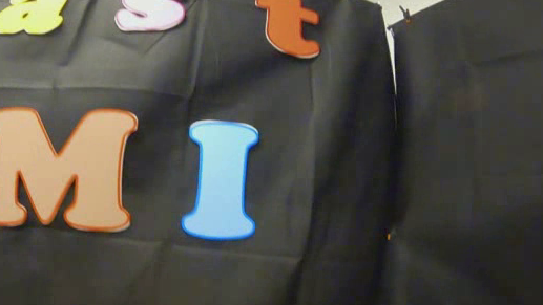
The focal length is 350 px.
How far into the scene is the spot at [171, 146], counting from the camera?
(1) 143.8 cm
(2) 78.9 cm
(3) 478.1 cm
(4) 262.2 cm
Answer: 2
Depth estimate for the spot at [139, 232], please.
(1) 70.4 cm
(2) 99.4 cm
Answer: 1
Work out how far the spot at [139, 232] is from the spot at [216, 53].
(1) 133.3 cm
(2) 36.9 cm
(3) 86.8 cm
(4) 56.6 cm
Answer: 4
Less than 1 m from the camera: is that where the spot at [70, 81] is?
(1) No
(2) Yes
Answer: 2
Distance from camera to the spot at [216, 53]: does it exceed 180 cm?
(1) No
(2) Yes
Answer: 1
